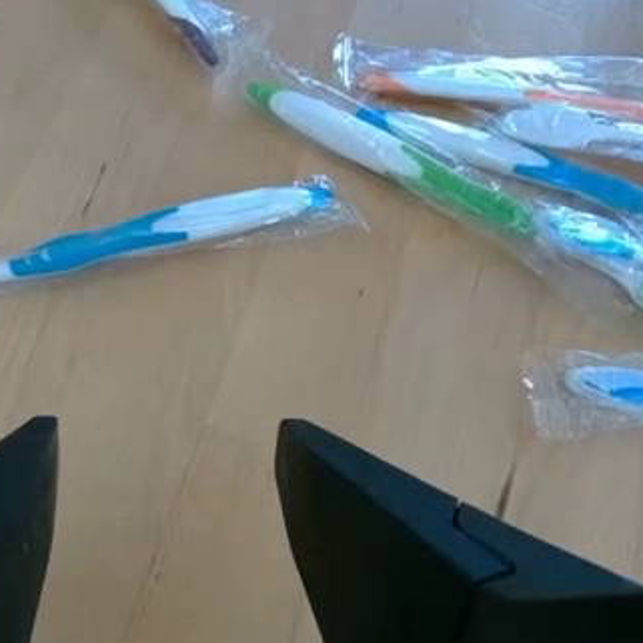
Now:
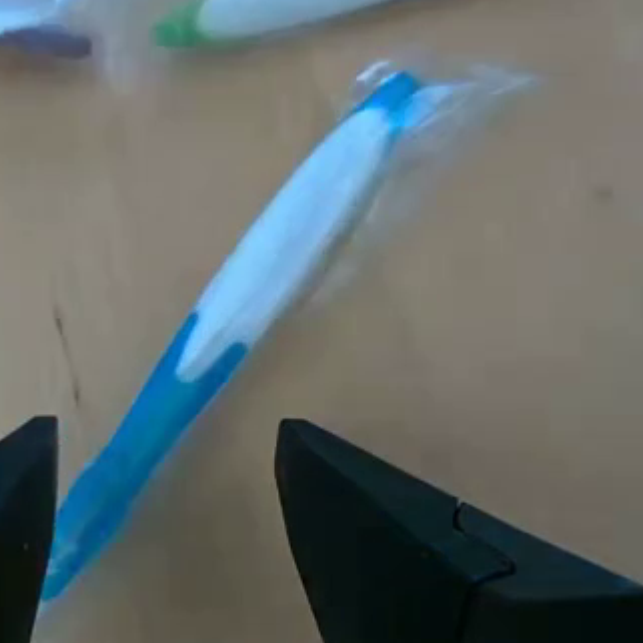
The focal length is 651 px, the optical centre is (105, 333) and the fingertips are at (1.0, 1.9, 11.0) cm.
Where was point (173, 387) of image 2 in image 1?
[145, 228]
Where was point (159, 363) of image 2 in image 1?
[144, 216]
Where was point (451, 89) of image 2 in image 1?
[341, 209]
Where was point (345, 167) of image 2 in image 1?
[281, 202]
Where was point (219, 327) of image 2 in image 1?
[183, 220]
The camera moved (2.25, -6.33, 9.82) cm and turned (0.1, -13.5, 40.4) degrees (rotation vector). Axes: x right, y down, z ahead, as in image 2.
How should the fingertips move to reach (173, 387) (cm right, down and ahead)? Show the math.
Match in image 1: (145, 228)
Lens distortion: small
With the camera's turn undone = (145, 228) rotated by (-0.1, 13.5, -40.4) degrees = (210, 172)
Shift in y = 172 - 387 = -215 px
Pixels from centre = 172 - 333 = -161 px
Depth = (focal length × move down - pixels from centre × move ahead) / shift = (651 × (-6.33) - (-161) × 9.82) / (-215) = (-4120.83 - (-1581.02)) / (-215) = -2539.81 / (-215) = 11.8 cm
Right of the camera = (x - centre x) × depth / focal length = (173 - 105) × 11.8 / 651 = 1.2 cm
Down from the camera = (y - centre y) × depth / focal length = (387 - 333) × 11.8 / 651 = 1.0 cm
From the fingertips = (right, down, depth) - fingertips = (1.2, 1.0, 11.8) - (1.0, 1.9, 11.0) = (0.2, -0.9, 0.8) cm
Between the fingers? maybe
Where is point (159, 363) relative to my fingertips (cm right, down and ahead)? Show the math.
Match in image 1: (144, 216)
Lens distortion: small
With the camera's turn undone = (144, 216) rotated by (-0.1, 13.5, -40.4) degrees = (201, 164)
Shift in y = 164 - 363 = -199 px
Pixels from centre = 164 - 333 = -169 px
Depth = (focal length × move down - pixels from centre × move ahead) / shift = (651 × (-6.33) - (-169) × 9.82) / (-199) = (-4120.83 - (-1659.58)) / (-199) = -2461.25 / (-199) = 12.4 cm
Right of the camera = (x - centre x) × depth / focal length = (159 - 105) × 12.4 / 651 = 1.0 cm
Down from the camera = (y - centre y) × depth / focal length = (363 - 333) × 12.4 / 651 = 0.6 cm
From the fingertips = (right, down, depth) - fingertips = (1.0, 0.6, 12.4) - (1.0, 1.9, 11.0) = (0.0, -1.3, 1.4) cm
Between the fingers? no
